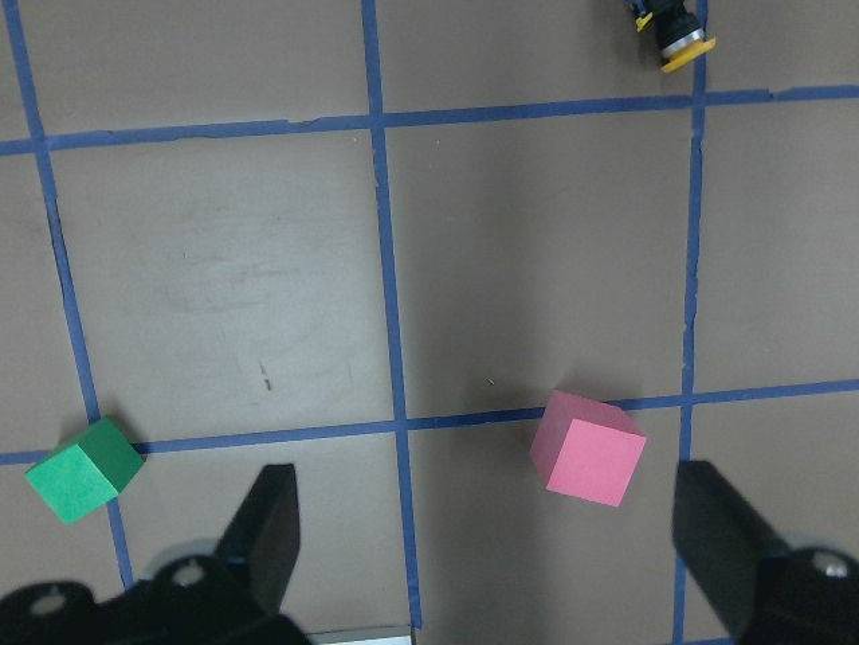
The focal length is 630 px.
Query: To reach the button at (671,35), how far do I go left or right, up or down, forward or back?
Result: The gripper-frame move from the fingertips to the button at (671,35) is 0.139 meters to the right, 0.173 meters up and 0.313 meters forward.
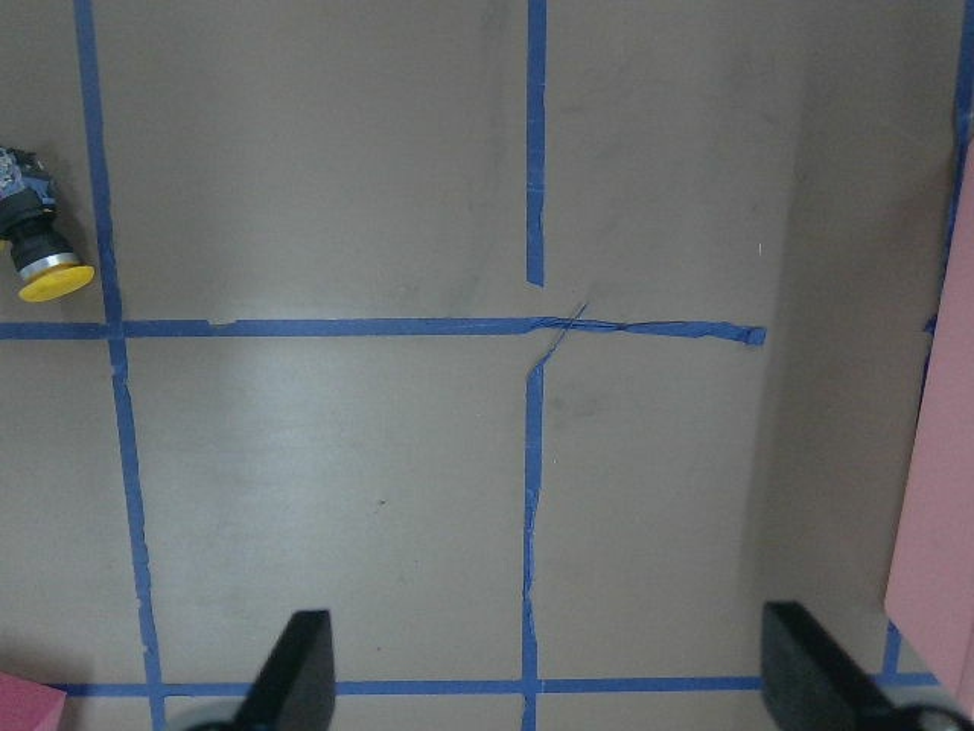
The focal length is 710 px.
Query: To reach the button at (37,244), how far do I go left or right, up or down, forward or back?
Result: The gripper-frame move from the fingertips to the button at (37,244) is 0.252 meters to the left, 0.100 meters up and 0.219 meters forward.
